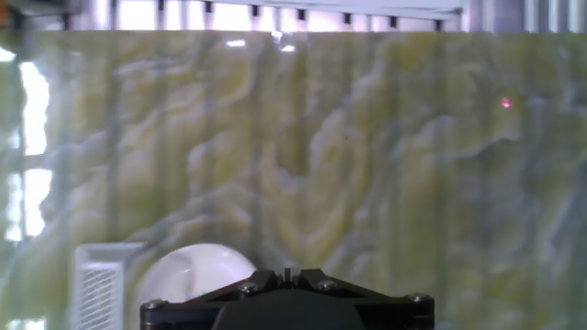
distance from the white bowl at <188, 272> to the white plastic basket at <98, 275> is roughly seven centimetres
